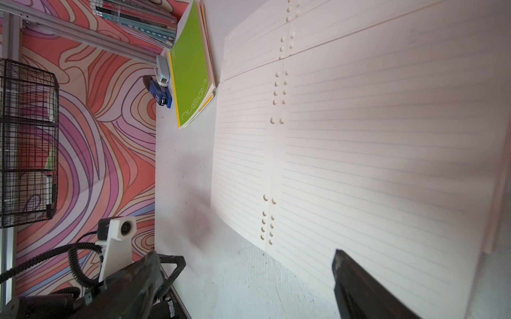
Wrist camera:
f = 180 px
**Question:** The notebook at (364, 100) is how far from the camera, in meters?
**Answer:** 0.143

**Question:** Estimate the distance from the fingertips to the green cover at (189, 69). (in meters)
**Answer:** 0.402

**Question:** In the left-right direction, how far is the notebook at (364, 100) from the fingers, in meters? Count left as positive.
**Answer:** -0.093

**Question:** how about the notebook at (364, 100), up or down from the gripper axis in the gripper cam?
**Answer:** up

